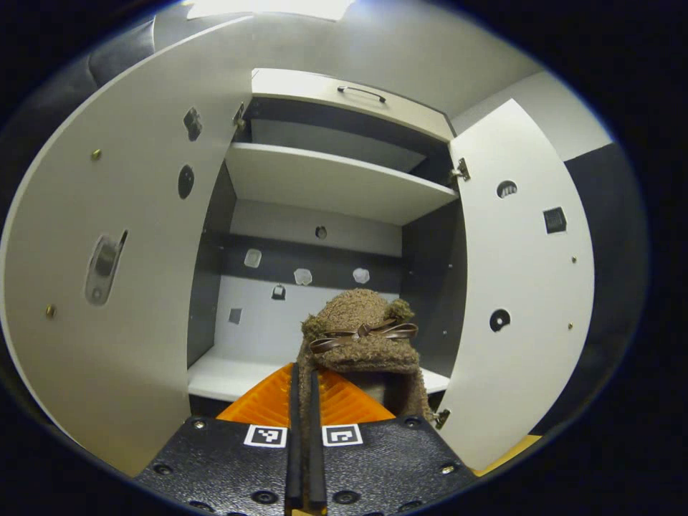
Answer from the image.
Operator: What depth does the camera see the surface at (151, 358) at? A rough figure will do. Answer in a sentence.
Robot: Along the camera's viewing axis, the surface at (151, 358) is 13 cm out.
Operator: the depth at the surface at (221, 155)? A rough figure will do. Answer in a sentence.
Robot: In camera coordinates, the surface at (221, 155) has a depth of 27 cm.
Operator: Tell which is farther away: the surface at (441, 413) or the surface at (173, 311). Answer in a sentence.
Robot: Depth comparison of the surface at (441, 413) and the surface at (173, 311): the farther is the surface at (441, 413).
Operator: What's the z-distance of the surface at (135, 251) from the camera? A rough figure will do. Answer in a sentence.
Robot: The depth of the surface at (135, 251) is 11 cm.
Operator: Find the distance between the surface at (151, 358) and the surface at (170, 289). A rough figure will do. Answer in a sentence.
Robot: The vector from the surface at (151, 358) to the surface at (170, 289) has a length of 9 cm.
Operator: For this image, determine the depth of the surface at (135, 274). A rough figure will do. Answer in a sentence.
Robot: Along the camera's viewing axis, the surface at (135, 274) is 12 cm out.
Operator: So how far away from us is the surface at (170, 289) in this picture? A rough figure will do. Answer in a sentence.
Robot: The camera's distance to the surface at (170, 289) comes out to 18 cm.
